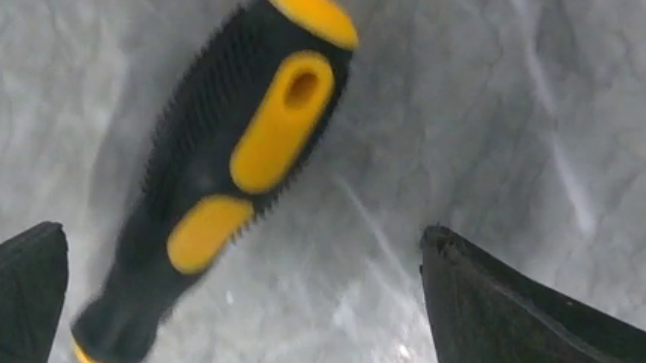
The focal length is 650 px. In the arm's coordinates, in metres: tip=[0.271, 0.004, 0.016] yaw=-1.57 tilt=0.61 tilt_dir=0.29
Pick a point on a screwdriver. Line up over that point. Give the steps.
Screwdriver: pixel (219, 161)
Spot straight below the gripper: (241, 237)
Offset right in the picture ≈ 0.001 m
Offset up in the picture ≈ 0.024 m
Picture right, in the arm's axes = (cos(yaw), sin(yaw)) = (cos(-1.57), sin(-1.57)) = (0.001, -1.000)
Picture up, in the arm's axes = (-sin(yaw), cos(yaw)) = (1.000, 0.001)
Move = offset right * picture right + offset up * picture up = 0.001 * (0.001, -1.000) + 0.024 * (1.000, 0.001) = (0.024, -0.001) m
New position = tip + move = (0.271, 0.004) + (0.024, -0.001) = (0.295, 0.003) m
Length of the move = sqrt(0.024^2 + (-0.001)^2) = 0.024 m
Lined up already (within 0.02 m)? 0.024 >= 0.02, so no
